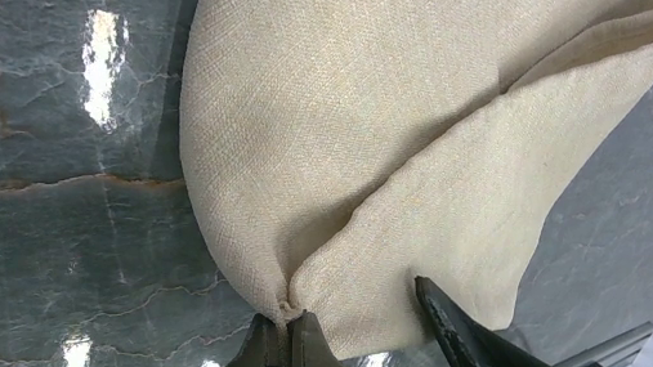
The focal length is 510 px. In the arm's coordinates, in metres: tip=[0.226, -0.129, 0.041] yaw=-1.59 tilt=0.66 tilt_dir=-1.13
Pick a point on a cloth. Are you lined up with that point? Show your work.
Cloth: at (393, 110)
Going straight down, the gripper lands at: (271, 306)
Error right in the picture ≈ 0.065 m
Error up in the picture ≈ 0.044 m
Picture right, in the arm's axes = (cos(yaw), sin(yaw)) = (cos(-1.59), sin(-1.59)) = (-0.019, -1.000)
Picture up, in the arm's axes = (-sin(yaw), cos(yaw)) = (1.000, -0.019)
Move = error right × picture right + error up × picture up = 0.065 × (-0.019, -1.000) + 0.044 × (1.000, -0.019) = (0.043, -0.066) m
New position = tip + move = (0.226, -0.129) + (0.043, -0.066) = (0.269, -0.195) m
Distance to move = √(0.043² + (-0.066)²) = 0.079 m
Lined up (within 0.02 m)? 0.079 ≥ 0.02, so no
